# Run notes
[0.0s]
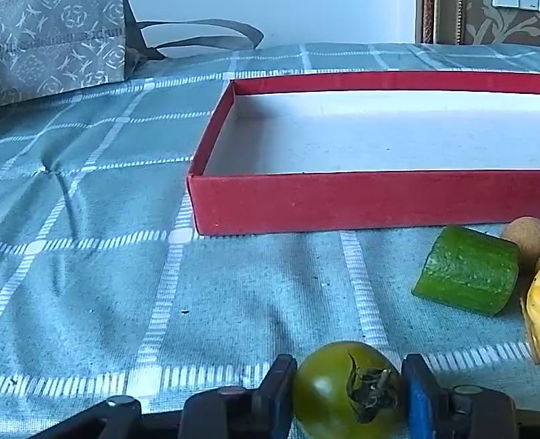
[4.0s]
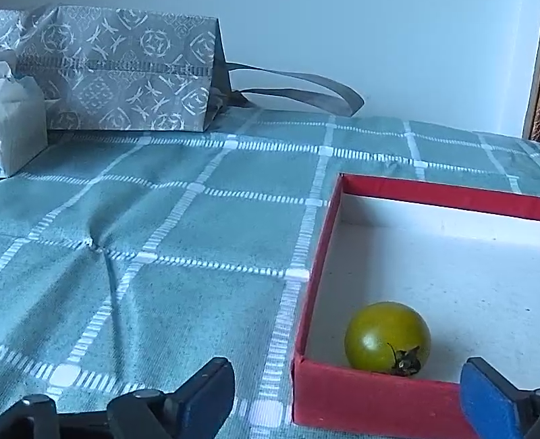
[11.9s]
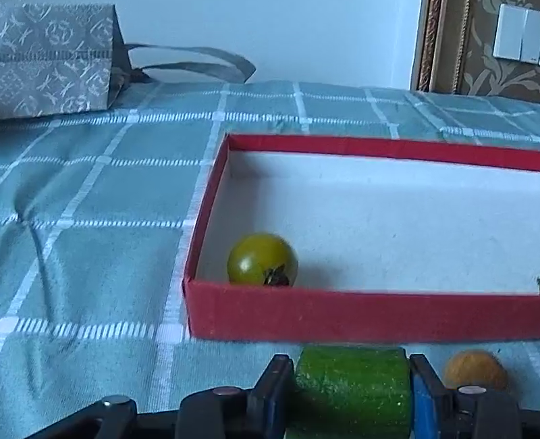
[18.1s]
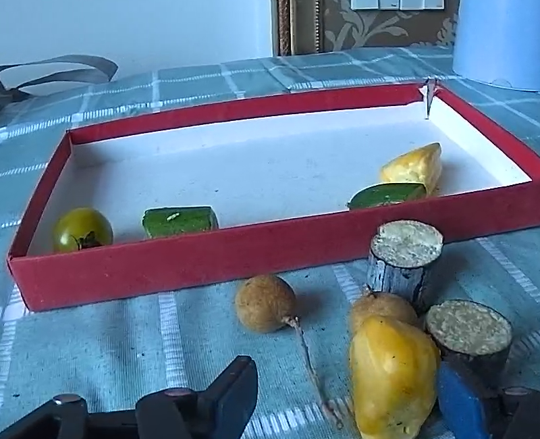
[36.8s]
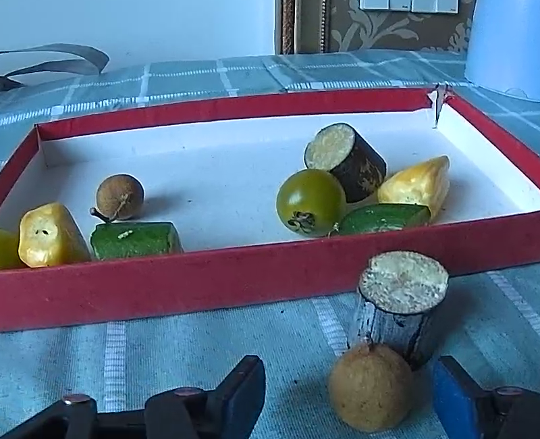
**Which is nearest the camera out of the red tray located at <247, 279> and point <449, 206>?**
red tray located at <247, 279>

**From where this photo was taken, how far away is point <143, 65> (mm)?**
614

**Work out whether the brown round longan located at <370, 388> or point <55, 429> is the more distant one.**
brown round longan located at <370, 388>

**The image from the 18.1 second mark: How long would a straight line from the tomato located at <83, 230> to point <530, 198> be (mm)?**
248

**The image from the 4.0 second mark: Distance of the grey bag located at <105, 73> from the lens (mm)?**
488

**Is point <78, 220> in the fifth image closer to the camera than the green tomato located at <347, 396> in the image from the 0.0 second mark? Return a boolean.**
false

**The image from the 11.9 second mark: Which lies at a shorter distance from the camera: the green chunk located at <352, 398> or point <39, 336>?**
green chunk located at <352, 398>

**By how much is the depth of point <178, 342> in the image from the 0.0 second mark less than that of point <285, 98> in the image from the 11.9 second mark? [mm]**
394

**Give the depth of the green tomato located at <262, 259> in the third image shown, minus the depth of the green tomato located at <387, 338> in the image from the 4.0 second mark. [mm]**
53

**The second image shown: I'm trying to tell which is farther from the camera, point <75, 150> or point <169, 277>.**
point <75, 150>

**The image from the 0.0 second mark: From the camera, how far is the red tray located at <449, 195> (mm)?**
237

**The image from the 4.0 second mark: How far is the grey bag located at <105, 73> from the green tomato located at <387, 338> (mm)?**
421

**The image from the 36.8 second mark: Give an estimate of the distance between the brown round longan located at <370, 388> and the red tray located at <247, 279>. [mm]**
73

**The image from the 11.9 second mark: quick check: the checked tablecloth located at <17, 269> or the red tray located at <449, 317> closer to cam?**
red tray

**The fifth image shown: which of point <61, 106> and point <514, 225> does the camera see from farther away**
point <61, 106>

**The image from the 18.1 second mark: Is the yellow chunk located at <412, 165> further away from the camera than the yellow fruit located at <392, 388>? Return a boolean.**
true

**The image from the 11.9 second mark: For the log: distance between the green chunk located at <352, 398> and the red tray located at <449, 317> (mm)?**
108

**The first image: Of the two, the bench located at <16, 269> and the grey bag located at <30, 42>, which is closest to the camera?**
bench

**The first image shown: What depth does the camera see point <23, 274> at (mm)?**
249

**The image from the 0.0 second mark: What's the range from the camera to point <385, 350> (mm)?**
180

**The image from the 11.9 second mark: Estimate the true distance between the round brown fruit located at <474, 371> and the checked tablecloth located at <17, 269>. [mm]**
251

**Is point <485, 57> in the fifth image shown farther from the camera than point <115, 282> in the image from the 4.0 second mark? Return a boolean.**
true

